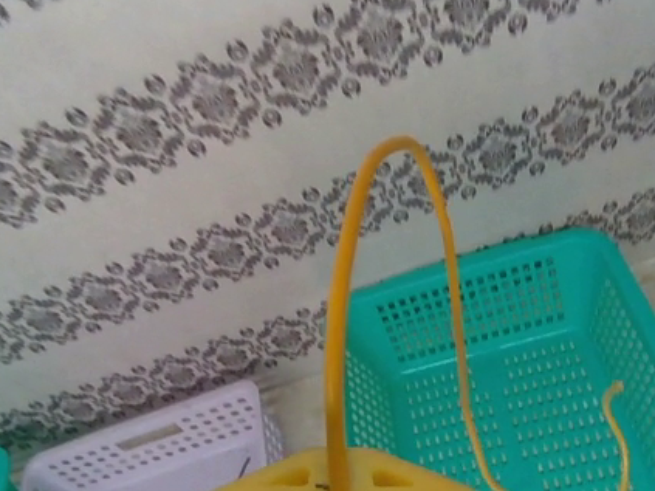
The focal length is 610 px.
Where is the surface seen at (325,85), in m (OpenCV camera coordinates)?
(-0.001, -0.110, 0.422)

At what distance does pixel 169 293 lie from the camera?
0.54 meters

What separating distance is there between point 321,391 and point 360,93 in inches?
13.18

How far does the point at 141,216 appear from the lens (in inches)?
18.90

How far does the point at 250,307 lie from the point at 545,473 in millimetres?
296

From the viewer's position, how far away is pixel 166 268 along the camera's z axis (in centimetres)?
52.2

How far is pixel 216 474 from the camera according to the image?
0.61 meters

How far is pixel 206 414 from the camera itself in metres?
0.59

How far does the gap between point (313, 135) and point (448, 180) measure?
0.399 ft

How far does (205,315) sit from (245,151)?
188 mm

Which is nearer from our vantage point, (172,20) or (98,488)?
(172,20)

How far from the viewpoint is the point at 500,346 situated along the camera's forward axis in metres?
0.59

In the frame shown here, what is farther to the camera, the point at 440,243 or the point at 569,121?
the point at 440,243

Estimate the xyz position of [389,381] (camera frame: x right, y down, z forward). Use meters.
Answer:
(0.061, 0.135, 0.601)

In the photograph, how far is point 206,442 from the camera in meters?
0.62

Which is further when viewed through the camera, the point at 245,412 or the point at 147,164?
the point at 245,412

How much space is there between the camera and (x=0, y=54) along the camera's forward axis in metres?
0.38

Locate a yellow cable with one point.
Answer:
(335,338)
